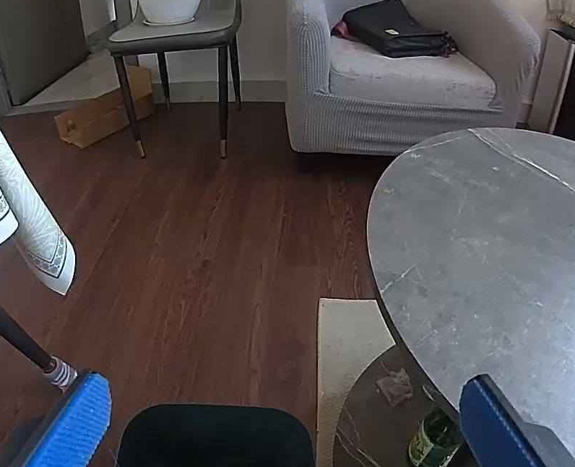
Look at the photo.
camera to the spot at pixel (352,255) distance pls
Answer:
The depth is 109.3 cm.
What's the spatial distance between the spot at pixel (9,272) and the spot at pixel (336,164)?
Answer:
Somewhere around 105.0 cm.
Can you measure the spot at pixel (352,255) to the spot at pixel (490,6)?
Answer:
Close to 86.3 cm.
Determine whether the spot at pixel (279,42) is positioned at a distance of less than 200 cm from the camera.
Answer:
yep
Depth-wise, the spot at pixel (9,272) or the spot at pixel (336,164): which comes first?
Answer:
It looks like the spot at pixel (9,272) is nearer.
What depth would a depth sensor at the camera report for the spot at pixel (146,29)?
Answer:
Roughly 129.0 cm from the viewpoint.
What is the Euclidean distance between the spot at pixel (146,29) and the spot at pixel (279,42)?
Answer:
That's roughly 55.6 cm.
